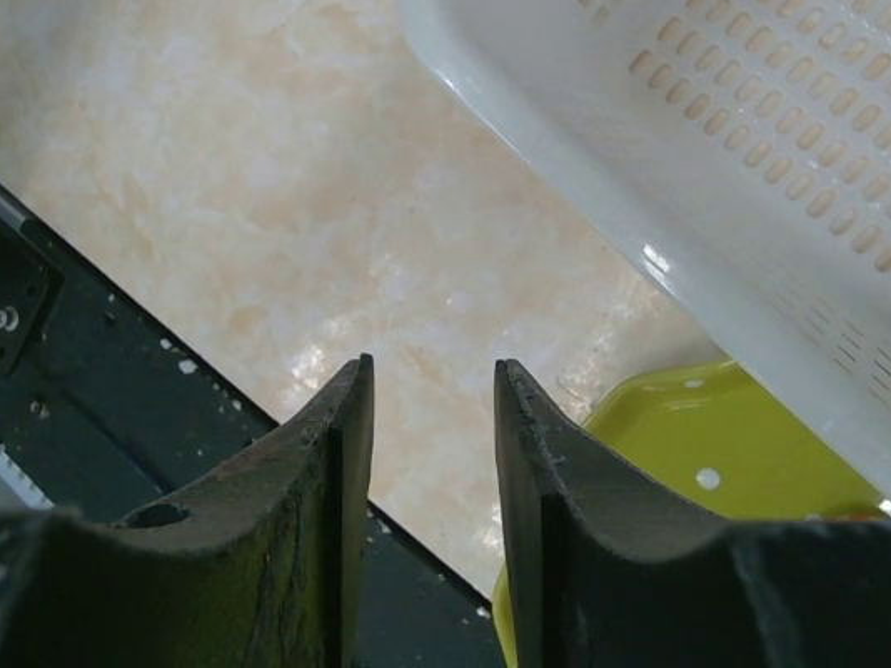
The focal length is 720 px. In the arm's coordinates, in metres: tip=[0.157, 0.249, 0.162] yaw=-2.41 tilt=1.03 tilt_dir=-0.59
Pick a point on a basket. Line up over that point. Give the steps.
Basket: at (813, 65)
Spot straight below the gripper: (584, 362)
Gap right in the picture ≈ 0.087 m
Gap up in the picture ≈ 0.106 m
Picture right, in the arm's axes = (cos(yaw), sin(yaw)) = (cos(-2.41), sin(-2.41)) = (-0.744, -0.668)
Picture up, in the arm's axes = (-sin(yaw), cos(yaw)) = (0.668, -0.744)
Move = gap right · picture right + gap up · picture up = 0.087 · (-0.744, -0.668) + 0.106 · (0.668, -0.744) = (0.006, -0.137) m
Goal = tip + move = (0.157, 0.249) + (0.006, -0.137) = (0.163, 0.112) m
Length of the move = √(0.006² + (-0.137)²) = 0.137 m
Lined up before the move (within 0.02 m)? 0.137 ≥ 0.02, so no
